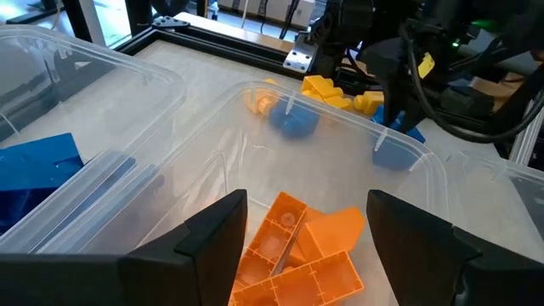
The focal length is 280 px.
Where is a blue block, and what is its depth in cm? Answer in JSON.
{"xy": [295, 123], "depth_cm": 26.8}
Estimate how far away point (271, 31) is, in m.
3.123
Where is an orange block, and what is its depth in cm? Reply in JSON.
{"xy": [329, 234], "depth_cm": 24.1}
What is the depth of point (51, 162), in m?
0.251
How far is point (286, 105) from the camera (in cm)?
25.8
